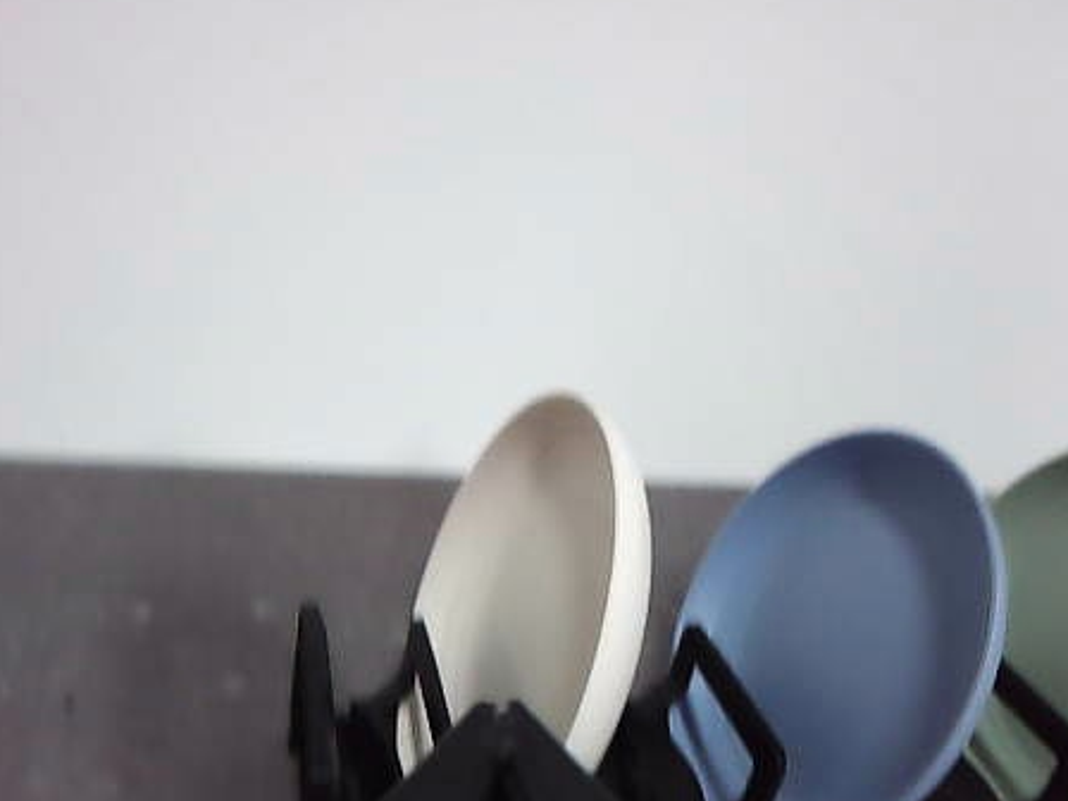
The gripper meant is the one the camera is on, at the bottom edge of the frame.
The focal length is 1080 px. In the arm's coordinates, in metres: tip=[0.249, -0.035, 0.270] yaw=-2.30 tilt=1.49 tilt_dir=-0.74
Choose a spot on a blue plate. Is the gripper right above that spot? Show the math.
Blue plate: pixel (857, 642)
Going straight down, the gripper lands: below the image
Offset right in the image ≈ 0.187 m
Offset up in the image ≈ 0.320 m
Image right, in the arm's axes = (cos(yaw), sin(yaw)) = (cos(-2.30), sin(-2.30)) = (-0.666, -0.746)
Image up, in the arm's axes = (-sin(yaw), cos(yaw)) = (0.746, -0.666)
Move = offset right * image right + offset up * image up = 0.187 * (-0.666, -0.746) + 0.320 * (0.746, -0.666) = (0.114, -0.353) m
Target = tip + move = (0.249, -0.035) + (0.114, -0.353) = (0.363, -0.388) m
Length of the move = sqrt(0.114^2 + (-0.353)^2) = 0.371 m
Lined up (within 0.02 m)? 0.371 >= 0.02, so no
